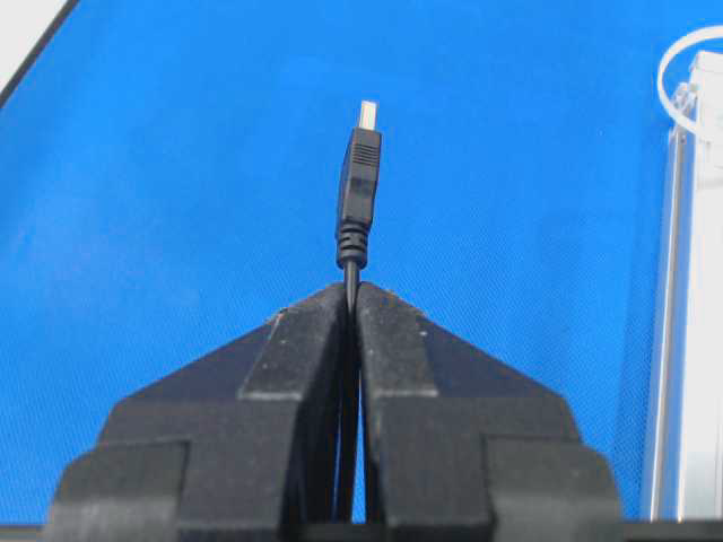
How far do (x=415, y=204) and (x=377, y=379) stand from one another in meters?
0.20

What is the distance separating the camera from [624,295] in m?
0.26

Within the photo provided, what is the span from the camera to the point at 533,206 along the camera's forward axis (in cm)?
28.1

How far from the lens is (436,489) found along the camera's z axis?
0.226 ft

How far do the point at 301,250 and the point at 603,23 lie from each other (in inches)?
7.10

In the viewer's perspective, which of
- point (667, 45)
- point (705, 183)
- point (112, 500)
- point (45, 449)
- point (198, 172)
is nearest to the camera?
point (112, 500)

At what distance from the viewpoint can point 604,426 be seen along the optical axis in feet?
0.78

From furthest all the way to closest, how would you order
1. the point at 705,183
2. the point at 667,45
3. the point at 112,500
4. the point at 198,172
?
the point at 667,45, the point at 198,172, the point at 705,183, the point at 112,500

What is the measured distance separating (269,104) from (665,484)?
0.669ft

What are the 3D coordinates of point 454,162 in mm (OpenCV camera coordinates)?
(39, -47, 291)

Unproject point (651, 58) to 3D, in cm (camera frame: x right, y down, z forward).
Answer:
(12.9, -9.8, 32.1)

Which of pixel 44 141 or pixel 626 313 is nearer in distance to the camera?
pixel 626 313

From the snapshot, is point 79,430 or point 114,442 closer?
point 114,442

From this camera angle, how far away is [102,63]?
1.025 feet

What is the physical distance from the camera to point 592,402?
0.793 ft

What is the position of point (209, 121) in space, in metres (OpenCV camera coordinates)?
(-0.060, -0.065, 0.298)

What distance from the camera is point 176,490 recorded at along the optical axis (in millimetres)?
67

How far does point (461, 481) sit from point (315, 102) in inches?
10.00

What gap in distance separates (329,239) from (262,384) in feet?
0.61

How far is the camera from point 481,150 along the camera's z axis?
294mm

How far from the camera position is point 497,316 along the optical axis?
0.26 meters

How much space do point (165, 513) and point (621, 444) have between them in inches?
7.90

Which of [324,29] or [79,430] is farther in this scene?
[324,29]
